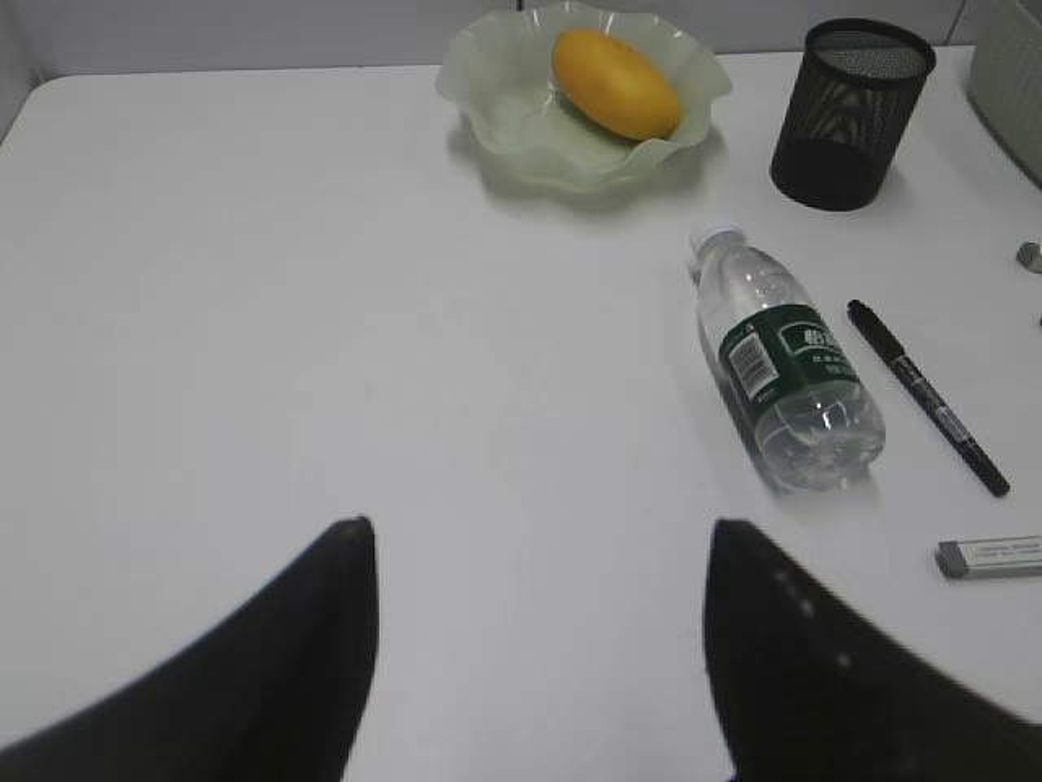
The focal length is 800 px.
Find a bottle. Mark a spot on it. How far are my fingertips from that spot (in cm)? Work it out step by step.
Where the fingertips would meet: pixel (539, 599), depth ≈ 12.0 cm
Bottle: pixel (787, 373), depth ≈ 39.8 cm
Ahead = object depth - fingertip depth = 39.8 - 12.0 = 27.8 cm
Right of the fingertips ≈ 12.9 cm
Down from the fingertips ≈ -3.0 cm
Straight-line distance = √(ahead² + right² + down²) = √(27.8² + 12.9² + (-3.0)²) = 30.8 cm
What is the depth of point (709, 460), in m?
0.425
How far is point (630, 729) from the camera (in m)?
0.334
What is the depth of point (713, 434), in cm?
43.7
